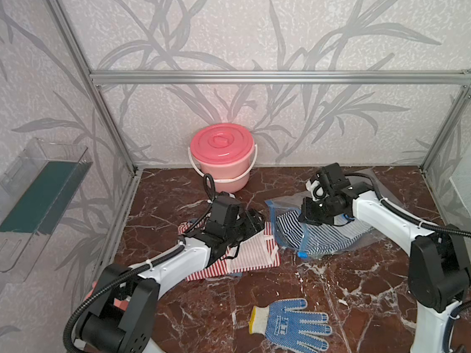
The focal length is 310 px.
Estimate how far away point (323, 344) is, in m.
0.810
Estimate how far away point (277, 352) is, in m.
0.804
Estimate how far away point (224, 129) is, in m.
1.106
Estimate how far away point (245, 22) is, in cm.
86.1
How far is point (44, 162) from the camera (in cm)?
79.6
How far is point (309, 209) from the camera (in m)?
0.846
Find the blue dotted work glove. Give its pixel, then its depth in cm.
(284, 323), 84.6 cm
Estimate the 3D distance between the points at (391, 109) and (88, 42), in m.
0.977
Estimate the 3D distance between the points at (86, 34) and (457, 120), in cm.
119.9
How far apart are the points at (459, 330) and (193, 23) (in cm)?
111.6
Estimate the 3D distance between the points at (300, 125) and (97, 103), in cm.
68.6
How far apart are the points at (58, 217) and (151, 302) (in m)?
0.372
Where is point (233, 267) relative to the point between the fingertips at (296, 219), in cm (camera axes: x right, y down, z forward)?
-19.0, 14.1, -2.0
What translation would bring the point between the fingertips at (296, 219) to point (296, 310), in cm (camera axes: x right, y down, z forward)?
-0.8, 25.0, -7.1
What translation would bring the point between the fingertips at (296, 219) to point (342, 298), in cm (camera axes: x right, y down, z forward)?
12.9, 22.6, -4.6
